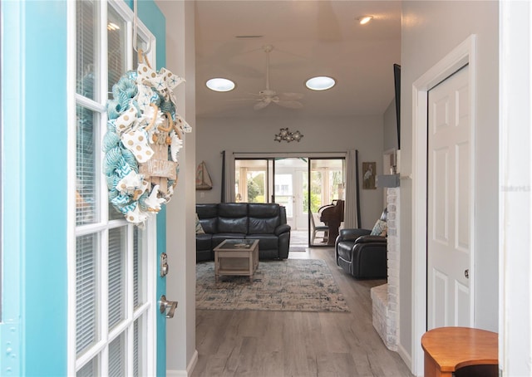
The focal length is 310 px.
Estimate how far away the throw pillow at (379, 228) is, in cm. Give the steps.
Opposite edges: (379, 219), (379, 236)
Physical size ≈ 26.7 cm
Size in the image = 236 - 219 = 17 px
Depth = focal length * physical size / size in the image = 310 * 26.7 / 17 = 486.9 cm
